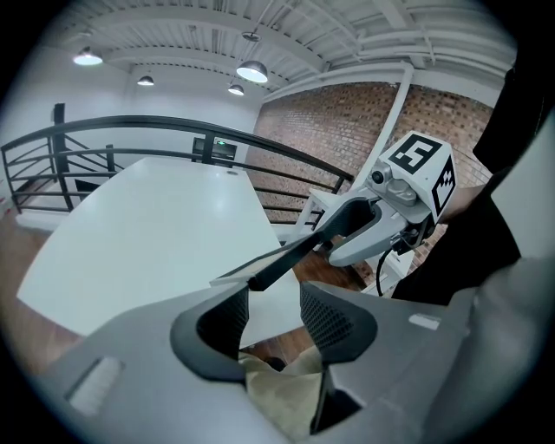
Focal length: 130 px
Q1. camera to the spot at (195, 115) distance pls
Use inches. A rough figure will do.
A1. 142 in from the camera.

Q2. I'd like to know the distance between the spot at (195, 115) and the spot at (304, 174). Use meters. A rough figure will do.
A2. Around 4.86 m.

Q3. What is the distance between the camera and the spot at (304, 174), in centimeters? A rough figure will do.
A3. Estimated at 227 cm.

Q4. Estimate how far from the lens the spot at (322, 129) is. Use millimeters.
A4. The depth is 1883 mm.

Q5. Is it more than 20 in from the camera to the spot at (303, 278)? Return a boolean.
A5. true

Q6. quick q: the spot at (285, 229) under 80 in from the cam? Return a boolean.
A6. true

